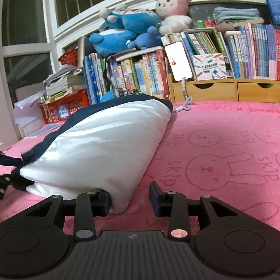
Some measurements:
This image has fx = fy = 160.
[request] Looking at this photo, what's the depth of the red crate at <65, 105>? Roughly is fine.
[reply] 74 cm
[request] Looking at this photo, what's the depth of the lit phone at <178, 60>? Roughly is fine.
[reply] 55 cm
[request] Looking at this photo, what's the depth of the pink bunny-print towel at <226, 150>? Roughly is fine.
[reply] 21 cm
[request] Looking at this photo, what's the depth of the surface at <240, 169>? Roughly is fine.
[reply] 17 cm
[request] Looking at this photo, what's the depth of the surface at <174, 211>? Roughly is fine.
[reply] 7 cm
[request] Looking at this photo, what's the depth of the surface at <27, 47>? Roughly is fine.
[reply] 68 cm
